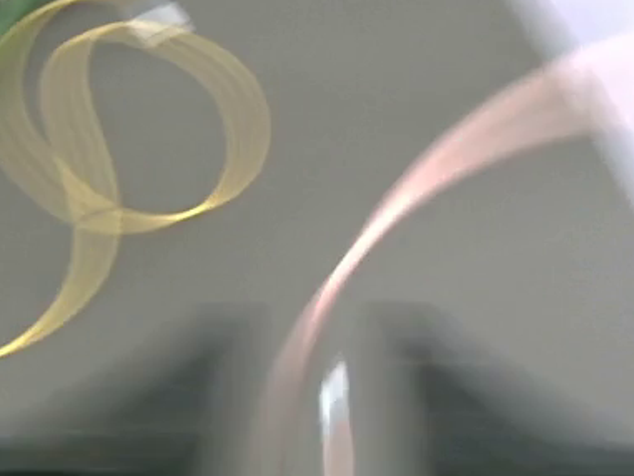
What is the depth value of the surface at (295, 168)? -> The camera is separated from the surface at (295, 168) by 16.0 inches.
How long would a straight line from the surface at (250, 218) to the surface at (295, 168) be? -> The distance of the surface at (250, 218) from the surface at (295, 168) is about 1.9 inches.
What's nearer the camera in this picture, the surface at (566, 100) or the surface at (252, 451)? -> Of the two, the surface at (566, 100) and the surface at (252, 451), the one nearest the camera is the surface at (252, 451).
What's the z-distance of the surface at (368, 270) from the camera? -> The surface at (368, 270) sits 15.6 inches from the camera.
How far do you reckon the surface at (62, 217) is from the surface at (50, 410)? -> The Euclidean distance from the surface at (62, 217) to the surface at (50, 410) measures 9.7 inches.
